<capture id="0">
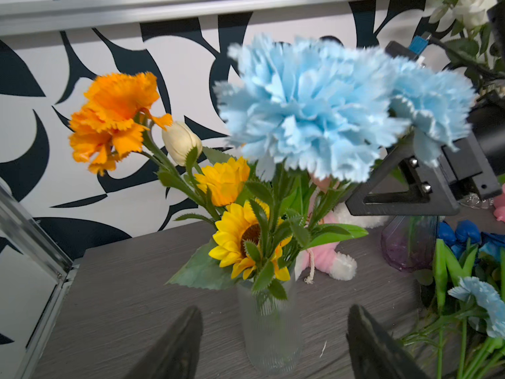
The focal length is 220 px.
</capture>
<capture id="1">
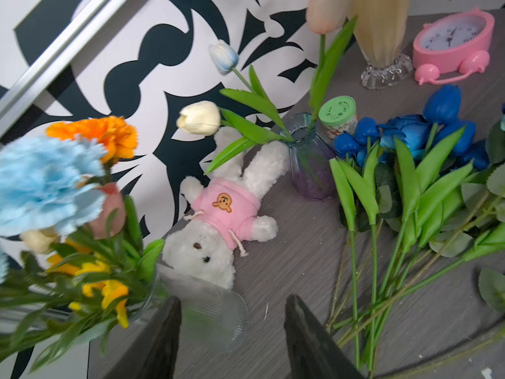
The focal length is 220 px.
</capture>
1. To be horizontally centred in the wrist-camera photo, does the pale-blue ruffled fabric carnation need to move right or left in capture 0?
left
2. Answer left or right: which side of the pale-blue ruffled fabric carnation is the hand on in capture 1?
right
